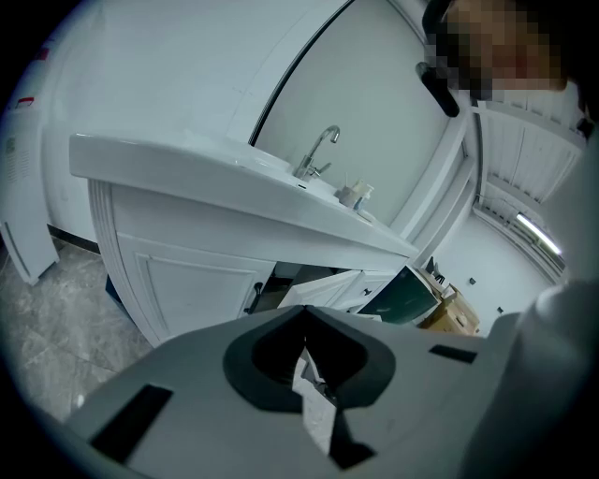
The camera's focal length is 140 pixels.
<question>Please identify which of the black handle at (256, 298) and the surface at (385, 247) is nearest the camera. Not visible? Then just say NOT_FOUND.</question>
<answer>black handle at (256, 298)</answer>
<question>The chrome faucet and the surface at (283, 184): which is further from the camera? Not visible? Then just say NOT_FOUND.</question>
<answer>chrome faucet</answer>
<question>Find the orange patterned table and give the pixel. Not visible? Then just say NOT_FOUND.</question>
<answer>NOT_FOUND</answer>
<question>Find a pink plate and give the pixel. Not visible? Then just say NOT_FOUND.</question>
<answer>NOT_FOUND</answer>
